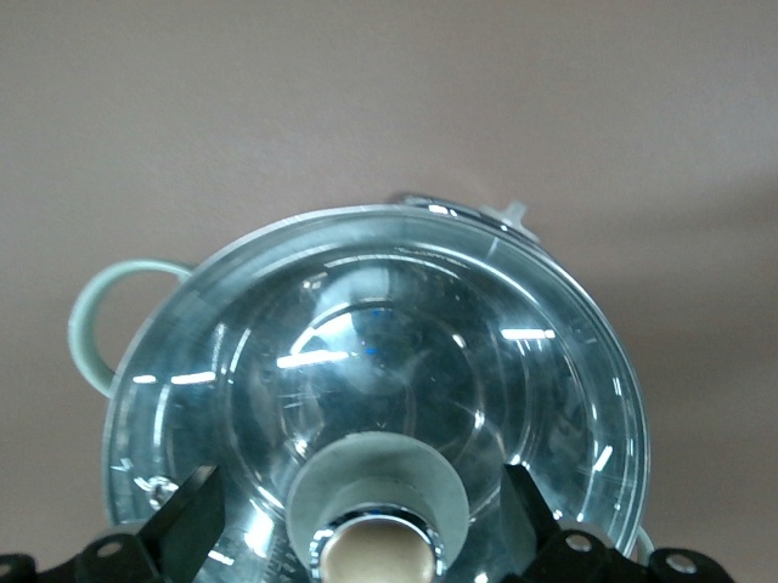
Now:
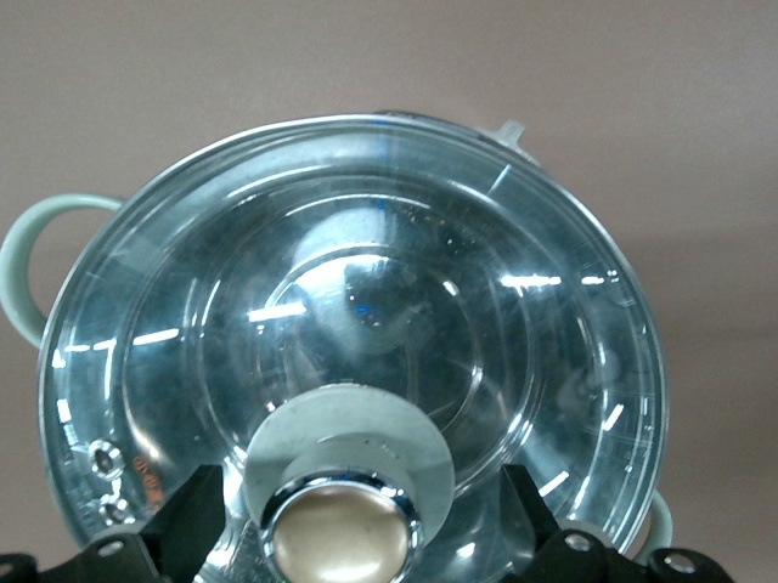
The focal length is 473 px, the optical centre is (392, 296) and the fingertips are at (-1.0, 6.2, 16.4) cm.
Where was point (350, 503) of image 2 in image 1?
[385, 534]
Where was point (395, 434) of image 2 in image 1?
[419, 474]
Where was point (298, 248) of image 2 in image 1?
[319, 302]
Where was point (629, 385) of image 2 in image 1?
[616, 428]
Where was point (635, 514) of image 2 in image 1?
[623, 546]
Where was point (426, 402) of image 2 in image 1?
[431, 441]
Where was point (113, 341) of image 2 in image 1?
[169, 389]
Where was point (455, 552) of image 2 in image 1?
[468, 580]
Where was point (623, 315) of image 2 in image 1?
[608, 365]
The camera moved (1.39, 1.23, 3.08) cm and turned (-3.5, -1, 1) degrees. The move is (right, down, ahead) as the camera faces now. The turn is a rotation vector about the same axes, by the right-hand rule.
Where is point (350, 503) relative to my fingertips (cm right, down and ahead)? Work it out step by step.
Same point in image 1: (385, 534)
Lens distortion: small
Without the rotation = (385, 534) rotated by (3.5, 1, -1) degrees = (397, 499)
Disparity in x = 397 - 350 = 47 px
Pixels from centre = 397 - 392 = 5 px
Depth = (focal length * move right - pixels from centre * move ahead) / disparity = (473 * 1.39 - 5 * 3.08) / 47 = (657.47 - 15.4) / 47 = 642.07 / 47 = 13.7 cm
Right of the camera = (x - centre x) * depth / focal length = (350 - 392) * 13.7 / 473 = -1.2 cm
Down from the camera = (y - centre y) * depth / focal length = (503 - 296) * 13.7 / 473 = 6.0 cm
Offset = (right, down, depth) - fingertips = (-1.2, 6.0, 13.7) - (-1.0, 6.2, 16.4) = (-0.2, -0.2, -2.7) cm
Between the fingers? maybe
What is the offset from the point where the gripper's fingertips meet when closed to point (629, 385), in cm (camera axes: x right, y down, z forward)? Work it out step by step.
Same point in image 1: (616, 428)
Lens distortion: small
Without the rotation = (616, 428) rotated by (3.5, 1, -1) degrees = (625, 394)
Disparity in y = 394 - 385 = 9 px, too small to triangulate
Estimated depth: about 18.2 cm
Right of the camera = (x - centre x) * depth / focal length = (629 - 392) * 18.2 / 473 = 9.1 cm
Down from the camera = (y - centre y) * depth / focal length = (385 - 296) * 18.2 / 473 = 3.4 cm
Offset = (right, down, depth) - fingertips = (9.1, 3.4, 18.2) - (-1.0, 6.2, 16.4) = (10.1, -2.8, 1.8) cm
Between the fingers? no
